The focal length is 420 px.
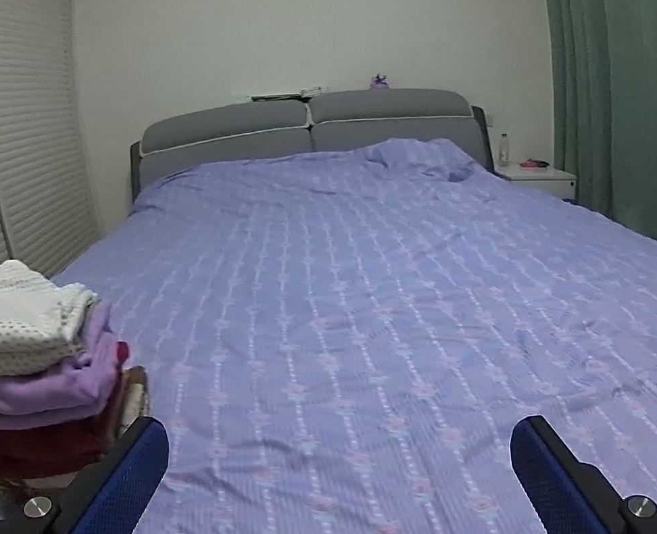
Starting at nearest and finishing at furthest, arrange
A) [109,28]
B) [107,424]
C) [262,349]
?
[107,424]
[262,349]
[109,28]

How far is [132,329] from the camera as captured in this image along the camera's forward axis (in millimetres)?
657

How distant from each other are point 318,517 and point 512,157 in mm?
2529

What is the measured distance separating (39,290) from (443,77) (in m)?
2.353

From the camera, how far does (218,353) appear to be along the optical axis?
565mm

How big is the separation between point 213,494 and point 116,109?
2.320 m

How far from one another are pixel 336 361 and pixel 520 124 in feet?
7.719

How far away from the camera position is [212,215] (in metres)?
1.351

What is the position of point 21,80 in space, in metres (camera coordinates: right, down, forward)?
(-1.438, -0.912, 1.422)

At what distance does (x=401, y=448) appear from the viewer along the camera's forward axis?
39.6 centimetres

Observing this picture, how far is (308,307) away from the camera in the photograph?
0.660 meters

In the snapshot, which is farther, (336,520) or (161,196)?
(161,196)

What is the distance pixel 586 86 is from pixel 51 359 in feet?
8.053

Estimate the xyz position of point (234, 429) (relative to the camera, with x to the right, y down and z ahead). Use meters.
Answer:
(-0.107, 0.181, 0.435)

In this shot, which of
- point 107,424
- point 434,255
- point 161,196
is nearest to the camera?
point 107,424

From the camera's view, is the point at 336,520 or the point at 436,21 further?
the point at 436,21

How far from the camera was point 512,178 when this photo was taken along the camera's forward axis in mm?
2156

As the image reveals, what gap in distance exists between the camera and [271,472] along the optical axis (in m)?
0.382

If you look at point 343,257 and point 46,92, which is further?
point 46,92

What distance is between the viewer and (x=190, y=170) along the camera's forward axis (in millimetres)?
1866

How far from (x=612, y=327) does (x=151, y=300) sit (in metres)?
0.816

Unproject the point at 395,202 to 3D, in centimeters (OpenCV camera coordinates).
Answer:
(19.7, -19.3, 122.4)

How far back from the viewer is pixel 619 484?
0.301 meters
